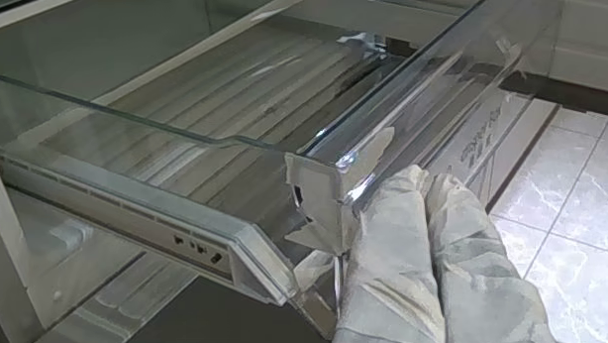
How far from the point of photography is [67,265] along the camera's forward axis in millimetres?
502

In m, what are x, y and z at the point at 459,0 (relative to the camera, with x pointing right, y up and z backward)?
(0.170, 0.184, -0.706)

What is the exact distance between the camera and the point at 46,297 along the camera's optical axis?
490 millimetres

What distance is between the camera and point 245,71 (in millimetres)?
684

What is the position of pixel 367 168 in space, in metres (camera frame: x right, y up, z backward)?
(0.031, 0.001, -0.310)

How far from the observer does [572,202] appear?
1908mm

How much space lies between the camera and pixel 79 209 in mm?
462

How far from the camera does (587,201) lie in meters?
1.911

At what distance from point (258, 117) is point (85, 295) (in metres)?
0.249

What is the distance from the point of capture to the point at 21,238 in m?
0.461

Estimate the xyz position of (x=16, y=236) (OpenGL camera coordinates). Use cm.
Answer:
(-19.5, -4.6, -45.6)

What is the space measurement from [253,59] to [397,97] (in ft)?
1.248

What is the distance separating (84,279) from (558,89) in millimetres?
510

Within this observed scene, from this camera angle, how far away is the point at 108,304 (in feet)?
1.632

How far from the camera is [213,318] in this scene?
1.734ft
